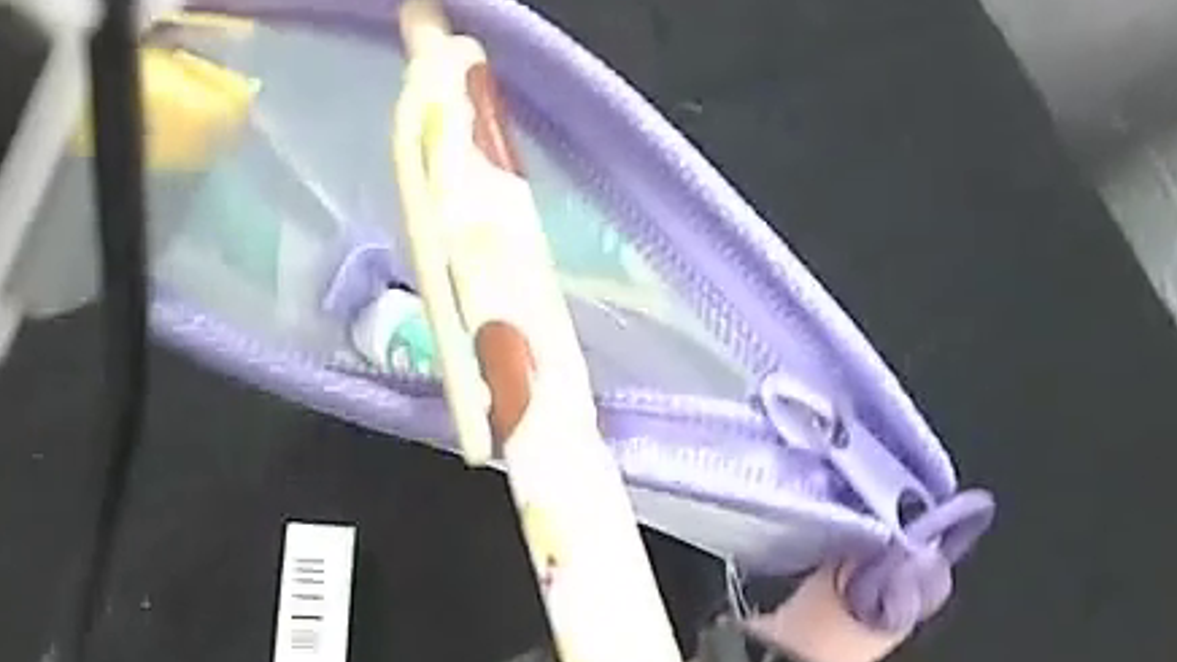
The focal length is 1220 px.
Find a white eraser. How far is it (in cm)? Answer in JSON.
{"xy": [309, 641], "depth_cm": 30.5}
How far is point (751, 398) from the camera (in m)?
0.164
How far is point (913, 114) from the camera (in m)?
0.419
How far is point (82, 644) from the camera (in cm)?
29.4
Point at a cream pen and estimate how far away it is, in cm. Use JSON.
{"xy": [530, 428], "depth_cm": 13.3}
